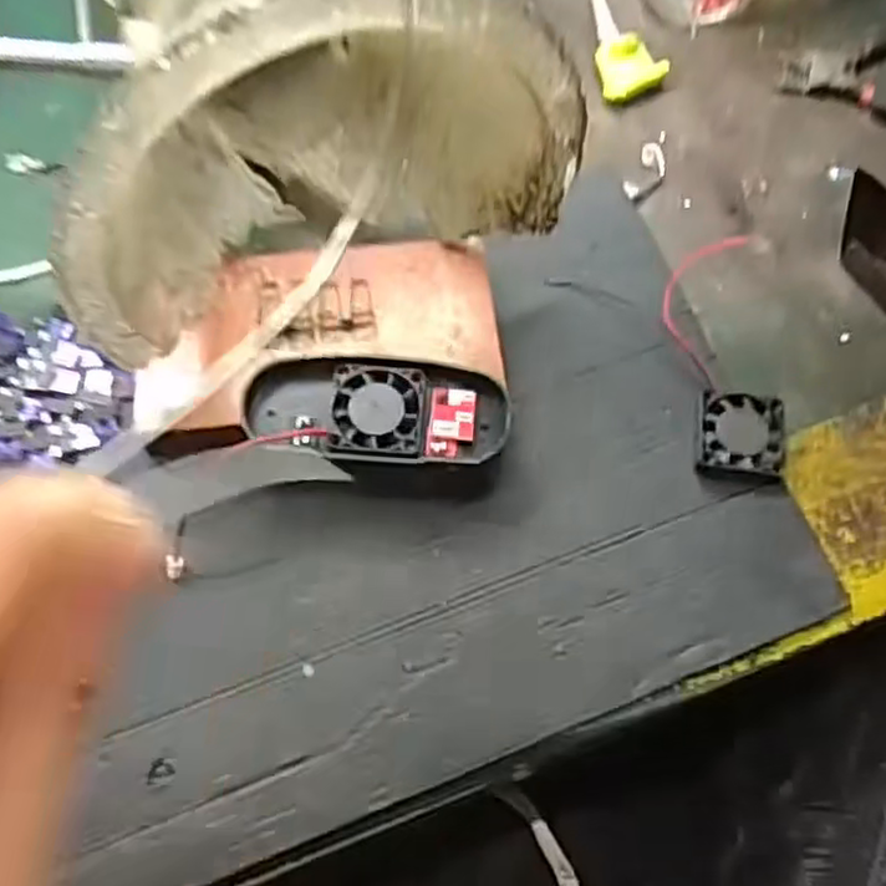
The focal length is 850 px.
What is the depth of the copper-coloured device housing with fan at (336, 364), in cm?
40.3
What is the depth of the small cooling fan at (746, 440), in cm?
39.9
